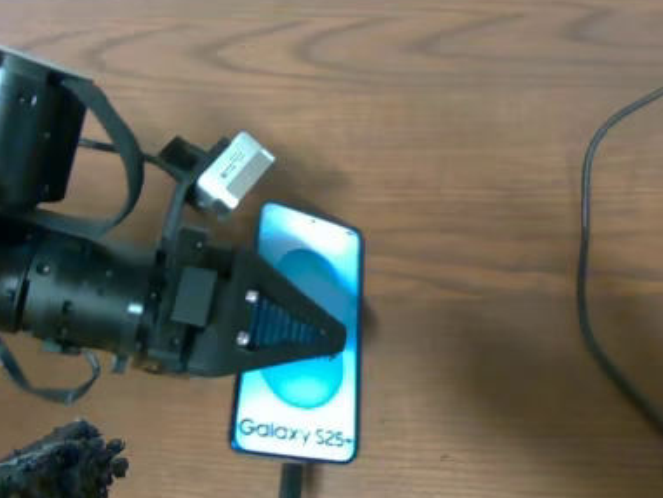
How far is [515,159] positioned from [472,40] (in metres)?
0.14

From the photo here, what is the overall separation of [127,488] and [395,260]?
220mm

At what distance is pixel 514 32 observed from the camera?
0.49 meters

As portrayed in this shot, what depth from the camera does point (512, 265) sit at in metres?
0.37

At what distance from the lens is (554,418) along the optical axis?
0.31 m

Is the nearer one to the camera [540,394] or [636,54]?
[540,394]

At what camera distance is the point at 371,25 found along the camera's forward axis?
1.721ft

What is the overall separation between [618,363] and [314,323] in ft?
0.61

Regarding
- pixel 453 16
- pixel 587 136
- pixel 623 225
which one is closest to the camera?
pixel 623 225

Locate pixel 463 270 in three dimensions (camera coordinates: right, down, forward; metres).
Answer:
(0.090, 0.015, 0.377)

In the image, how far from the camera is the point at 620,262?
357 mm

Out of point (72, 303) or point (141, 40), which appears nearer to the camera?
point (72, 303)

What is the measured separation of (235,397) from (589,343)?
21.2 cm

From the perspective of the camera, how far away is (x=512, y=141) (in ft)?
1.40

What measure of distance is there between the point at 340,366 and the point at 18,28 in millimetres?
532

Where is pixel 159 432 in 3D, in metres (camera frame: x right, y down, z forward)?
(-0.107, 0.115, 0.357)

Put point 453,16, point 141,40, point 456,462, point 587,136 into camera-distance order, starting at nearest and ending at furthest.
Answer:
point 456,462, point 587,136, point 453,16, point 141,40

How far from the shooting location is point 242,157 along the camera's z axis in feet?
1.04

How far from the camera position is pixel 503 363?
338mm

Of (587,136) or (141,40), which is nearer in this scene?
(587,136)

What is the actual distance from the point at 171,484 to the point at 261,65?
0.36m

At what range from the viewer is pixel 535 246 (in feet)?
1.23

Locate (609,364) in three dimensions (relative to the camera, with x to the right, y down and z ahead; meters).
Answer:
(0.167, 0.069, 0.322)
